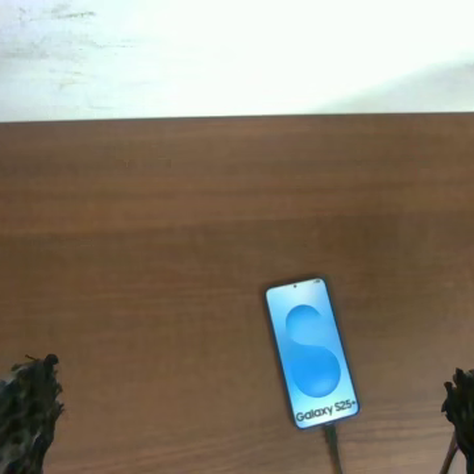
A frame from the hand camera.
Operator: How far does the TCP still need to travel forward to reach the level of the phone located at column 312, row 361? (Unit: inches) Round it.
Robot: Around 12 inches.
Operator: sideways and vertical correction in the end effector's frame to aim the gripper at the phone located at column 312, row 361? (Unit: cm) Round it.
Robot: 6 centimetres right / 26 centimetres down.
